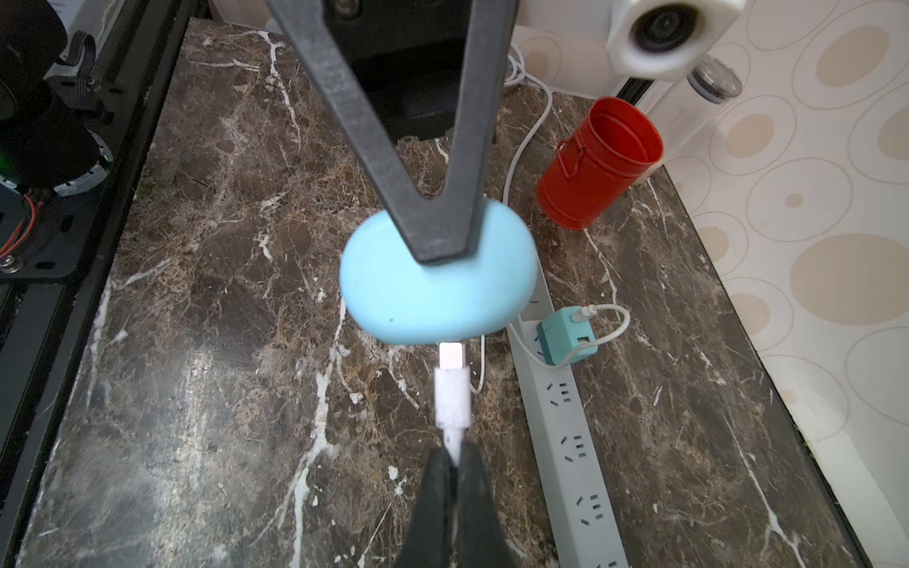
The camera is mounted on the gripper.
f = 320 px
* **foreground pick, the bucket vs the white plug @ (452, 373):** The white plug.
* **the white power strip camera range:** 9.8in.
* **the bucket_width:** 3.3in.
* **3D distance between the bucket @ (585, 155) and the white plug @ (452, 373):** 12.7in.
